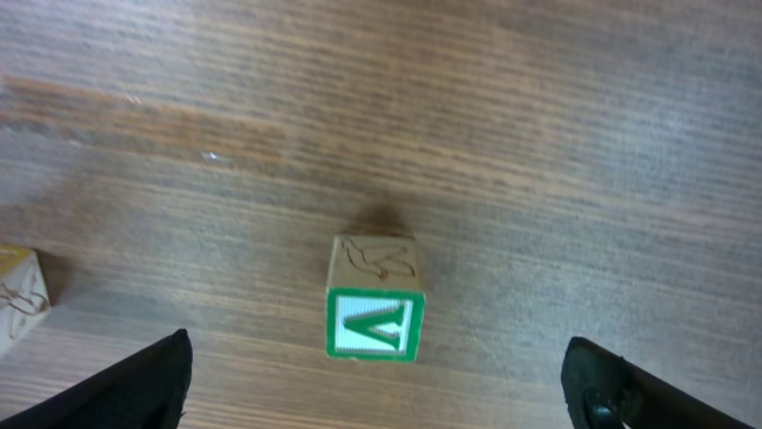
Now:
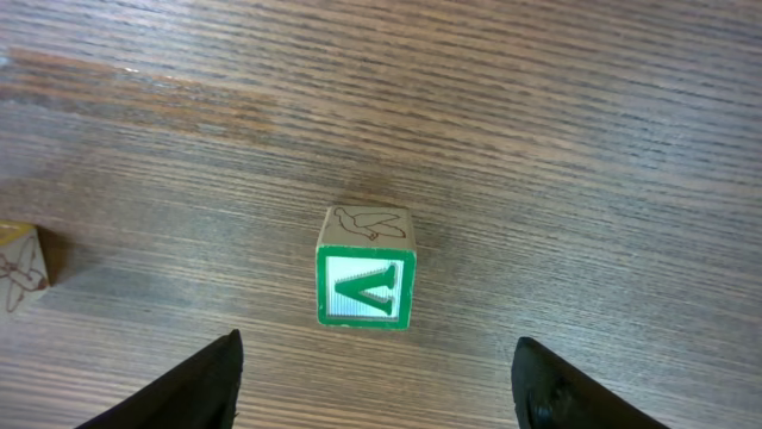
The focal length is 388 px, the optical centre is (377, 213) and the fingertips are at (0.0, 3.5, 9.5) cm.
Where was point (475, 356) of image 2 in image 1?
[475, 374]
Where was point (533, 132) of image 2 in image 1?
[543, 169]
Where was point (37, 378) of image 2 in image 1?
[40, 392]
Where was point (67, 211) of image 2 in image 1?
[67, 236]
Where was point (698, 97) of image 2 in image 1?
[706, 138]
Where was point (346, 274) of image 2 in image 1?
[355, 312]
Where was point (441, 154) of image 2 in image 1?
[450, 188]
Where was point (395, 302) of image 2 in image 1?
[403, 337]
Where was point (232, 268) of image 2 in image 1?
[237, 292]
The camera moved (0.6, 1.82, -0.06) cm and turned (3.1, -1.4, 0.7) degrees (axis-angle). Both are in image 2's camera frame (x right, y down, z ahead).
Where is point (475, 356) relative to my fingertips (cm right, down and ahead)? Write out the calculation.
In image 1: (475, 374)
Lens distortion: small
With the camera's turn undone = (475, 374) rotated by (-3.1, 1.4, -0.7) degrees = (490, 399)
Shift in y = 399 - 356 = 43 px
Pixels from centre = 399 - 213 = 186 px
Depth = (focal length × move down - pixels from centre × move ahead) / shift = (388 × 1.82 - 186 × (-0.06)) / 43 = (706.16 - (-11.16)) / 43 = 717.32 / 43 = 16.7 cm
Right of the camera = (x - centre x) × depth / focal length = (475 - 377) × 16.7 / 388 = 4.2 cm
Down from the camera = (y - centre y) × depth / focal length = (356 - 213) × 16.7 / 388 = 6.2 cm
From the fingertips = (right, down, depth) - fingertips = (4.2, 6.2, 16.7) - (0.0, 3.5, 9.5) = (4.2, 2.7, 7.2) cm
Is that point where the fingertips would close? no
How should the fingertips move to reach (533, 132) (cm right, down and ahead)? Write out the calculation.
In image 1: (543, 169)
Lens distortion: small
With the camera's turn undone = (543, 169) rotated by (-3.1, 1.4, -0.7) degrees = (553, 188)
Shift in y = 188 - 132 = 56 px
Pixels from centre = 188 - 213 = -25 px
Depth = (focal length × move down - pixels from centre × move ahead) / shift = (388 × 1.82 - (-25) × (-0.06)) / 56 = (706.16 - 1.5) / 56 = 704.66 / 56 = 12.6 cm
Right of the camera = (x - centre x) × depth / focal length = (533 - 377) × 12.6 / 388 = 5.1 cm
Down from the camera = (y - centre y) × depth / focal length = (132 - 213) × 12.6 / 388 = -2.6 cm
From the fingertips = (right, down, depth) - fingertips = (5.1, -2.6, 12.6) - (0.0, 3.5, 9.5) = (5.1, -6.1, 3.1) cm
Is that point where the fingertips would close? no
